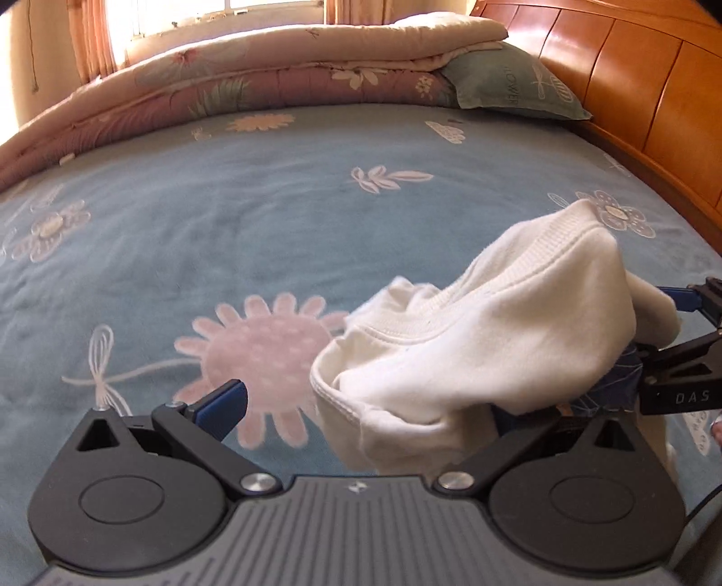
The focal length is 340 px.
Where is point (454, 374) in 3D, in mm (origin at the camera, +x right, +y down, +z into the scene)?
(31, 23, 102)

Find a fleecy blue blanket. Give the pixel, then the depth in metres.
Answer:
(280, 225), 0.354 metres

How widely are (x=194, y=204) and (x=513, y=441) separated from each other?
42.8 centimetres

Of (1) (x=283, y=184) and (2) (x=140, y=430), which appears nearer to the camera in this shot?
(2) (x=140, y=430)

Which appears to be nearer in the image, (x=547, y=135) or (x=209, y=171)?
(x=209, y=171)

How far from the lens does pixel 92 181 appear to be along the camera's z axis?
473mm

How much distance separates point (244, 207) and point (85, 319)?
0.226 m

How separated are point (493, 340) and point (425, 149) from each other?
1.666 feet

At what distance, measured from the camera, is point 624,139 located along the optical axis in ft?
2.004

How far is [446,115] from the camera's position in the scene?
0.712m

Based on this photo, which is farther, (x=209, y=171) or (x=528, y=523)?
(x=209, y=171)

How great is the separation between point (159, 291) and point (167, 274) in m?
0.024

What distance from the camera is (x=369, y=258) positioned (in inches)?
12.51

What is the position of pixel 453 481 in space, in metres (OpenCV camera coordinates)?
(0.020, 0.037, 0.061)

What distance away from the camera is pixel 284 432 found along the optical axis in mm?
196

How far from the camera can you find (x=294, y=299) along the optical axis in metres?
0.278

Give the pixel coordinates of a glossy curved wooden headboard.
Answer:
(632, 85)

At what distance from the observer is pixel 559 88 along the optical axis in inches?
26.99

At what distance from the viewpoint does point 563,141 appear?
0.676 m
